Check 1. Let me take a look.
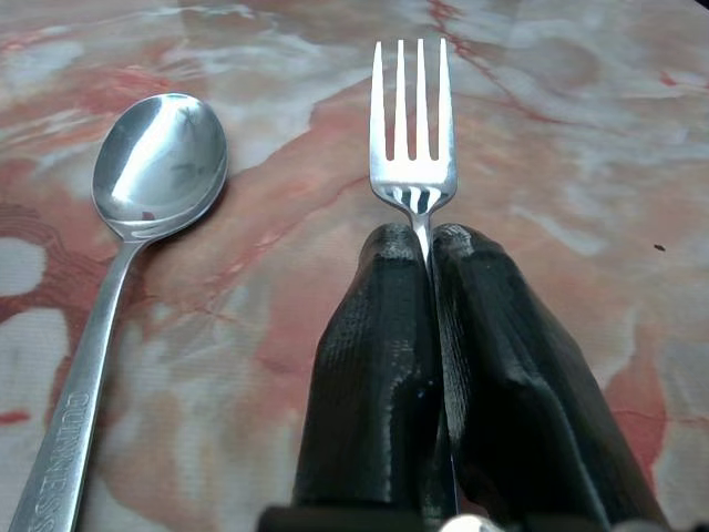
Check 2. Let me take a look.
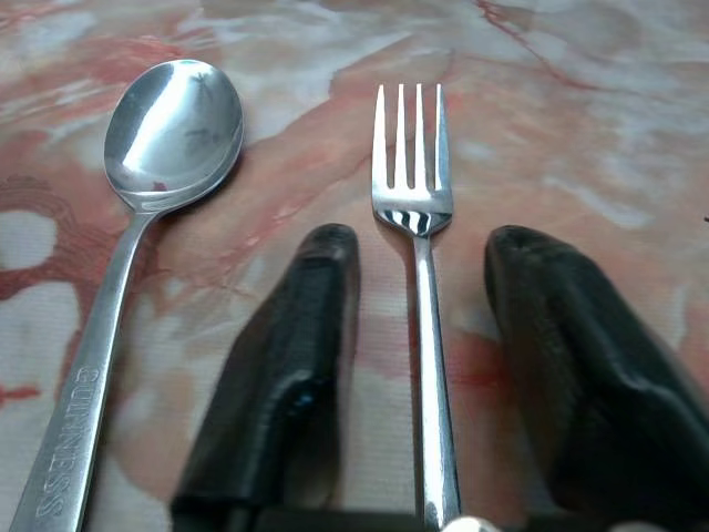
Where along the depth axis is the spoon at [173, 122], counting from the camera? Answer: 14.5cm
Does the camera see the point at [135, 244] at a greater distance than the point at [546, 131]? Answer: No
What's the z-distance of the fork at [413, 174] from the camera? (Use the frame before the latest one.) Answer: 13.2cm
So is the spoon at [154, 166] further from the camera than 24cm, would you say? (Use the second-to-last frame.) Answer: No
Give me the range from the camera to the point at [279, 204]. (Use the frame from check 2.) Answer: 13.1cm
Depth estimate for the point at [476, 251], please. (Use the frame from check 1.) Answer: 7.6cm
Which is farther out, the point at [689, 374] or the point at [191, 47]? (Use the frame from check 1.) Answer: The point at [191, 47]
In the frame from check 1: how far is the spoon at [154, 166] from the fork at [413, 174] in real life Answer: 8.4cm
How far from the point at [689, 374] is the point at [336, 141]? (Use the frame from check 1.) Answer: 13.6cm
